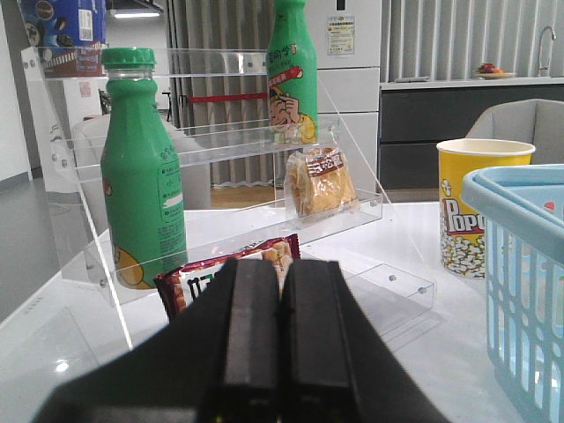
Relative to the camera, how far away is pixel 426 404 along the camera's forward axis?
0.068 meters

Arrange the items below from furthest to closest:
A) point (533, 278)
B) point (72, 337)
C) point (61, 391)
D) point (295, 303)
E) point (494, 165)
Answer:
point (494, 165), point (72, 337), point (533, 278), point (295, 303), point (61, 391)

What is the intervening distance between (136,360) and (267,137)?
469mm

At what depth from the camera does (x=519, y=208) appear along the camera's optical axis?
0.295 m

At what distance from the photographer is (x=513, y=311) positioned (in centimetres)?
35.3

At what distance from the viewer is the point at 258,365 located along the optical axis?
0.075 meters

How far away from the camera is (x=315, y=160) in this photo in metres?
0.519

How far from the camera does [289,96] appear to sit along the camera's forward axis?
0.539 metres

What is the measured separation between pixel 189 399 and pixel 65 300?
587 mm

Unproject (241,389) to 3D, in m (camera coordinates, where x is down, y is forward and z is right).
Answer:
(0.032, 0.071, -0.007)

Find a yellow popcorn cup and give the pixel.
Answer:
(460, 201)

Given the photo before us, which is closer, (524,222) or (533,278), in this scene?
(524,222)

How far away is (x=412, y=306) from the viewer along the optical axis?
534 millimetres

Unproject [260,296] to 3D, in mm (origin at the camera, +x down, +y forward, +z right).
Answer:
(24, 98, -5)

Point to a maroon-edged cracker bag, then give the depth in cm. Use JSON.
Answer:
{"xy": [190, 282], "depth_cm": 35.3}

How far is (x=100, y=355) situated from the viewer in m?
0.457

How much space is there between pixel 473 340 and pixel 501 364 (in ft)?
0.250

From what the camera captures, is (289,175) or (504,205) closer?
(504,205)

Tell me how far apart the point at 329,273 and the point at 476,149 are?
0.572 m

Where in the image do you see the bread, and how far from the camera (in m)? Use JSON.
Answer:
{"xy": [322, 181], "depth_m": 0.512}
